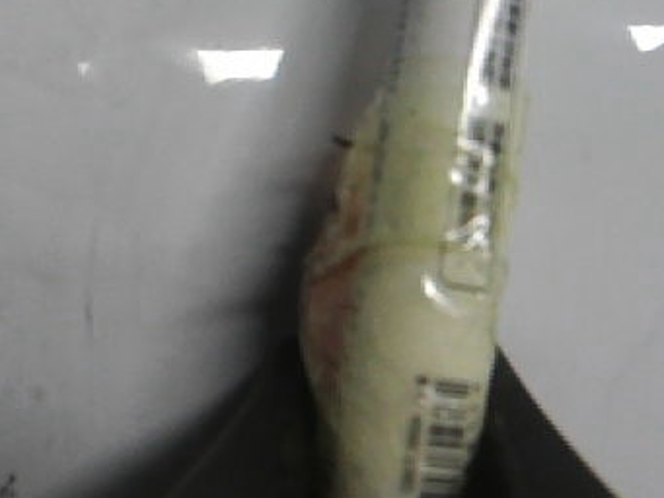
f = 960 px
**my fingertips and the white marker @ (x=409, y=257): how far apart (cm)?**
It measures 3.2 centimetres.

